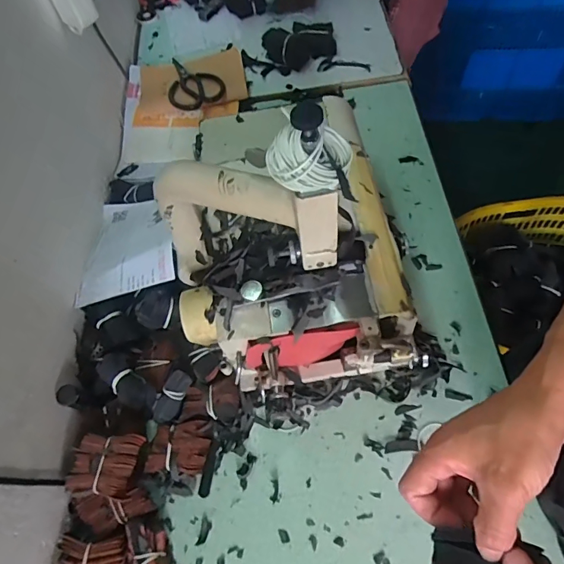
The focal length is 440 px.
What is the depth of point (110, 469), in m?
0.506
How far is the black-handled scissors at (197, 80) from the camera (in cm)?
84.4
